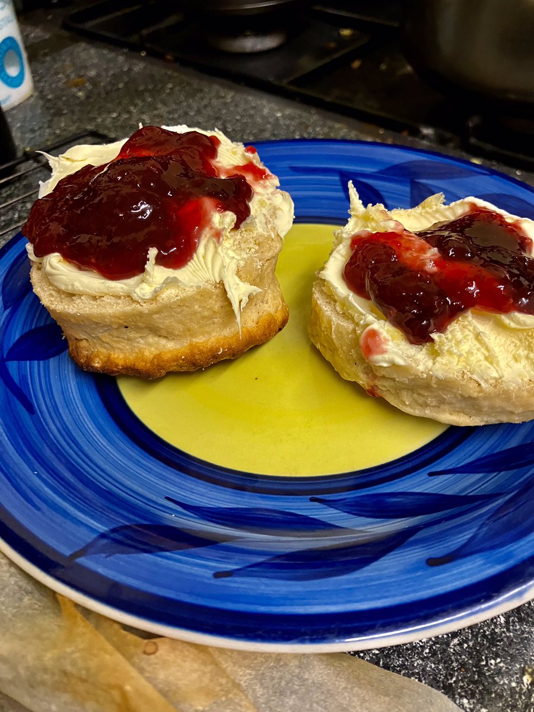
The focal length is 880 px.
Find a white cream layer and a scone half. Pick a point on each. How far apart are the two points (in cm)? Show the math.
White cream layer: pixel (210, 247), depth ≈ 22.7 cm
Scone half: pixel (174, 296), depth ≈ 22.3 cm
Offset in the image plane ≈ 1.6 cm
Depth offset = 22.7 - 22.3 = 0.4 cm
Total distance = √(offset in the image plane² + depth offset²) = √(1.6² + 0.4²) = 1.6 cm
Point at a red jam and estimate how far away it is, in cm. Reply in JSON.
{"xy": [140, 205], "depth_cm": 22.2}
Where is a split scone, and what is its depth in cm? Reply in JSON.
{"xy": [159, 250], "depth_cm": 22.3}
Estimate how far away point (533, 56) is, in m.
0.290
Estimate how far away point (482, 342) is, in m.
0.213
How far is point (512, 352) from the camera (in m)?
0.215
